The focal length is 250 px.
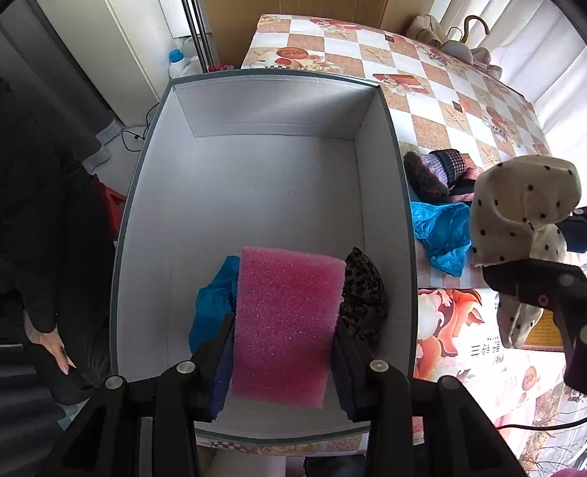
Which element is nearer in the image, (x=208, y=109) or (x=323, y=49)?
(x=208, y=109)

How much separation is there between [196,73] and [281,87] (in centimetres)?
82.4

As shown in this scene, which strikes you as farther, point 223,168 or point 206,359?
point 223,168

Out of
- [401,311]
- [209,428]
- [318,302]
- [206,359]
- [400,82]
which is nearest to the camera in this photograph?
[206,359]

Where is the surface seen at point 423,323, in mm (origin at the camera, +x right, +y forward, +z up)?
(105, 172, -66)

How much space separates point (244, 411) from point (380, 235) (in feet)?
0.602

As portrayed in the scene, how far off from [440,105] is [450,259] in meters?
0.282

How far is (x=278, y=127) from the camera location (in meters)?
0.269

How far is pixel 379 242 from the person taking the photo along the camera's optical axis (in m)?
0.211

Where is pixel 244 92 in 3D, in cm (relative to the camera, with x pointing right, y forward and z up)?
(-4.7, 21.6, 14.7)

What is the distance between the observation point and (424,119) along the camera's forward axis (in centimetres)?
31.3

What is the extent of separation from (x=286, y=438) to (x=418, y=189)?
27.0cm

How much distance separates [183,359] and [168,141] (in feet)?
0.709

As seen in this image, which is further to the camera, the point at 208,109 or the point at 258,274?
the point at 208,109

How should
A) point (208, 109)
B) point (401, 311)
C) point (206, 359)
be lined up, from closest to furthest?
point (206, 359) < point (401, 311) < point (208, 109)

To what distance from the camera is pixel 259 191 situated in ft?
0.853

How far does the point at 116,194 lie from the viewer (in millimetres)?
729

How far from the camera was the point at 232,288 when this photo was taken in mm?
199

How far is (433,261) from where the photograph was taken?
0.230 meters

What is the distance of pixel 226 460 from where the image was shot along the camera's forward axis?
0.471 metres

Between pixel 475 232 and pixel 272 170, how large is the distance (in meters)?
0.222

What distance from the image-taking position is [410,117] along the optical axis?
311mm

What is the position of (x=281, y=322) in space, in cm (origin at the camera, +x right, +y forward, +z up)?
(-0.5, 9.6, -3.4)
